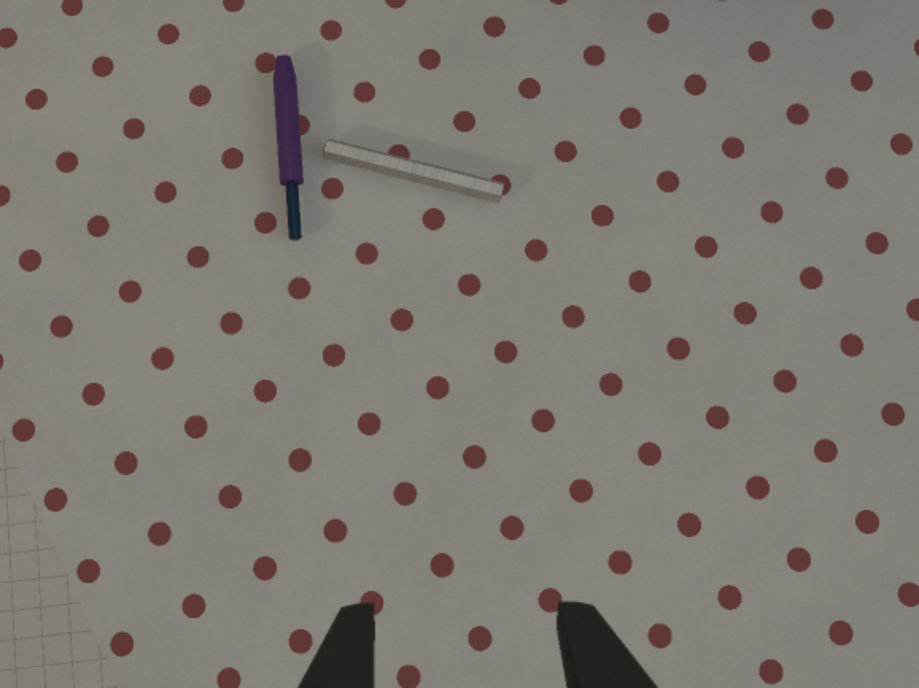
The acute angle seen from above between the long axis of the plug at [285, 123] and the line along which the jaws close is 86°.
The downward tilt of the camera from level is 83°.
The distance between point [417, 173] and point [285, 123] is 4.4cm.
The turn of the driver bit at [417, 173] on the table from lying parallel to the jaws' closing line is 15°.
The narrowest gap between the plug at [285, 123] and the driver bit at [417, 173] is 0.6cm.
